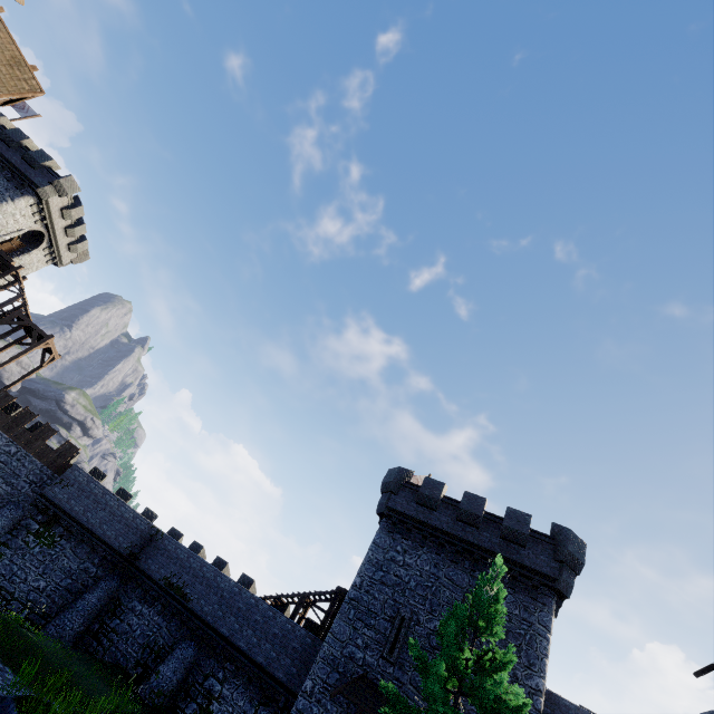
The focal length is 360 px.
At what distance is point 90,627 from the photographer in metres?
23.9

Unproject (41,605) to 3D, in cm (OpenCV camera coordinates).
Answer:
(-2097, 1651, 2375)

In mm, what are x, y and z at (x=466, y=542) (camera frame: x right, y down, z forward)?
(6281, 10618, 20406)

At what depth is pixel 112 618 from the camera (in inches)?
950

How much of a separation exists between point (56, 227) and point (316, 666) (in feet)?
138

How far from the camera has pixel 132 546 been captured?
26.9 metres

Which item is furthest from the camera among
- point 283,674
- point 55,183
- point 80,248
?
point 80,248

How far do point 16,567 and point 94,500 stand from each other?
5366 mm

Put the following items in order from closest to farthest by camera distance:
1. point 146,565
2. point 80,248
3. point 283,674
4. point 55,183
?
point 283,674 < point 146,565 < point 55,183 < point 80,248

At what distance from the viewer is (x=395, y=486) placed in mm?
23406

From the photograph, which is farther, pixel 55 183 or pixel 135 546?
pixel 55 183

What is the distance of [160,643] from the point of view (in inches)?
889

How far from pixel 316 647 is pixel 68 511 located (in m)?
20.1

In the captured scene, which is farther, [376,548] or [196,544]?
[196,544]

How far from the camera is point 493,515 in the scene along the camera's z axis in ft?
69.8

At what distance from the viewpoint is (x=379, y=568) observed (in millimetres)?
20531

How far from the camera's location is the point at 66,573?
24906 millimetres

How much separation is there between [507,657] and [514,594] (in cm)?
863

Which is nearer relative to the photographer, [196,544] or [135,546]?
[135,546]

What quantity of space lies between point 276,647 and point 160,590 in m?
9.59

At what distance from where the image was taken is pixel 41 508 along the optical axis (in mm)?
25641

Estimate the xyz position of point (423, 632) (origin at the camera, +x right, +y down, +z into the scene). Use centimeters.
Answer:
(334, 1384, 1797)

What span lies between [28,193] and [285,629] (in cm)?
3952
